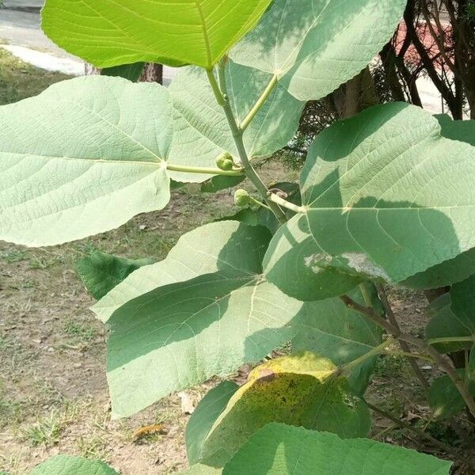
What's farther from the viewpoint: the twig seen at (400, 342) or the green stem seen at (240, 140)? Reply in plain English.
Farther: the twig
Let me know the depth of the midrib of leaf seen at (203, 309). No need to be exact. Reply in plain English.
It's 37 in away.
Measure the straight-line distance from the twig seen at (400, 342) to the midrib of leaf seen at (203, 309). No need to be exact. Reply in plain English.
Around 19 in, point to point.
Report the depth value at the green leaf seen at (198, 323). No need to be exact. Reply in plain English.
That's 36 in.
